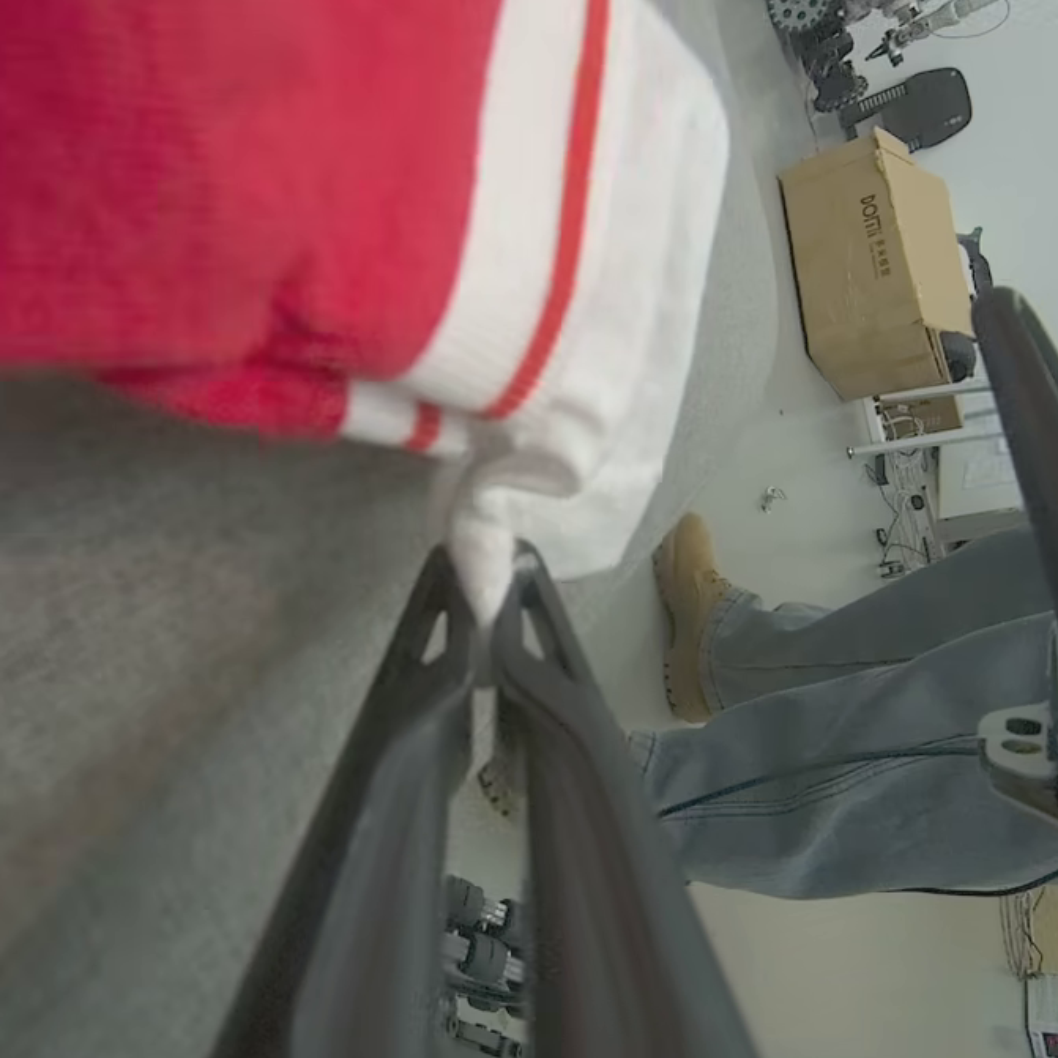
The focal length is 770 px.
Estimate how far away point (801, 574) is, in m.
1.63
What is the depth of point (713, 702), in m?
0.92
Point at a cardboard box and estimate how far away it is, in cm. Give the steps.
Position in the image: (883, 295)
Endpoints: (857, 141), (900, 390)
Span in the image = √((900 - 857)² + (390 - 141)²) = 253 px
Actual span ≈ 66.8 cm
Distance = focal length × actual span / span in the image = 770 × 66.8 / 253 = 203.3 cm
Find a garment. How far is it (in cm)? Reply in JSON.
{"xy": [871, 677], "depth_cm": 62.6}
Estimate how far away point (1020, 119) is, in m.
2.94
